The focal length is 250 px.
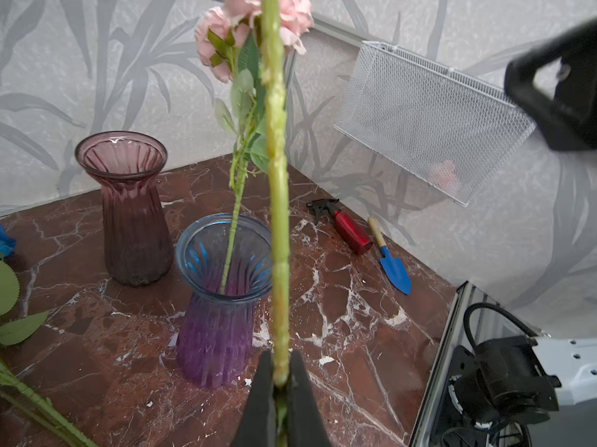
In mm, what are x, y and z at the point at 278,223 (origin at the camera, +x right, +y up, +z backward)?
(-6, 0, -68)

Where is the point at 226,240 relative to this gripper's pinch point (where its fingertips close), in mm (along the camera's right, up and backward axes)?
(-72, 33, -176)

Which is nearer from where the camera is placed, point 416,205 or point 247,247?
point 247,247

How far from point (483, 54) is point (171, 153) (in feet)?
2.39

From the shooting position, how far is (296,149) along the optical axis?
0.88 metres

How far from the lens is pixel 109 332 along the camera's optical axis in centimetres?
34.7

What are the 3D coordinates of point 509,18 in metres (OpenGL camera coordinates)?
(0.386, 0.353, -0.486)

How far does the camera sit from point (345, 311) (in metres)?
0.50

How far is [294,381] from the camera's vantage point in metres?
0.08

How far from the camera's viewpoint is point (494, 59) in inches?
20.29

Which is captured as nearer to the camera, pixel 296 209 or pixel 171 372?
pixel 171 372

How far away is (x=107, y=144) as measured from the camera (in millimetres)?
308

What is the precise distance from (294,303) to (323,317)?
0.06m

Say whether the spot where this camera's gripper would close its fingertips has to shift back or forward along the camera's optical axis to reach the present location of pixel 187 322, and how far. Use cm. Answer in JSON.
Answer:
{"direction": "forward", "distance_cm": 19.4}

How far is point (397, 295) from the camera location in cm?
57.5

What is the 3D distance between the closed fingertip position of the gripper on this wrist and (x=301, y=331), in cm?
37.3

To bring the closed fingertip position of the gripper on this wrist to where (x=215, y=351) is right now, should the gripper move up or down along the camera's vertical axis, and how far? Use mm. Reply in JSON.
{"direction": "down", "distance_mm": 90}

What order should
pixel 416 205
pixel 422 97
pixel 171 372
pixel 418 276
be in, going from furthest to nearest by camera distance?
pixel 416 205 > pixel 418 276 > pixel 422 97 > pixel 171 372

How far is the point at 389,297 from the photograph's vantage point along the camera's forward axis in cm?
56.5

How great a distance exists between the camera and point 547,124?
0.466 ft

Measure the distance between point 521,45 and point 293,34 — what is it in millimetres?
522

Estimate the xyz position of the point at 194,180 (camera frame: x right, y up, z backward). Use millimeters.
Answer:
(-271, 104, -633)

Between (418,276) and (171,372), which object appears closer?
(171,372)

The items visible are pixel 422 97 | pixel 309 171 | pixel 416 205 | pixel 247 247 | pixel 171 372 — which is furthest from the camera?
pixel 309 171

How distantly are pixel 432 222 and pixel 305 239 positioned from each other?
1.145 ft

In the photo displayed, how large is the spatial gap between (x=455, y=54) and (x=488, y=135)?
0.18 metres

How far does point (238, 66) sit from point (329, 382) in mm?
421
